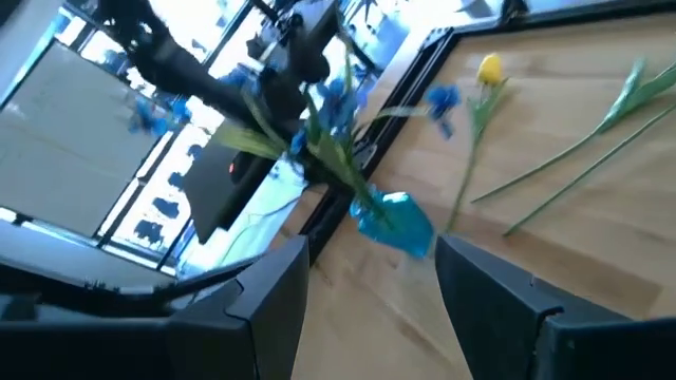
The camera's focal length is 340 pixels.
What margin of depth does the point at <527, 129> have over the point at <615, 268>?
about 14.9 centimetres
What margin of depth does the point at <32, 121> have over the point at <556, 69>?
about 189.1 centimetres
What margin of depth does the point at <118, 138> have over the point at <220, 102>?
about 215.0 centimetres
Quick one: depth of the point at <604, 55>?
about 45.0 centimetres
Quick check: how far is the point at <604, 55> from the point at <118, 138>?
about 308.2 centimetres
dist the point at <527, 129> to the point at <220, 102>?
about 45.1 centimetres
